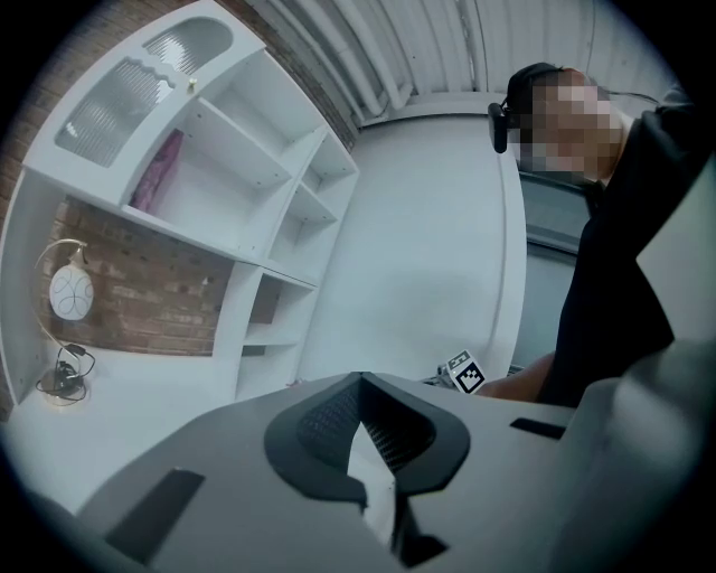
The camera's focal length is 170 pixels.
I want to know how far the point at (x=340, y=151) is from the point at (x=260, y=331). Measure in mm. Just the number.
893

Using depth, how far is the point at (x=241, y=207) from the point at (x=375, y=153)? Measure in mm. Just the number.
1014

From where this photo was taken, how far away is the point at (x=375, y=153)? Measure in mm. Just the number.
1051

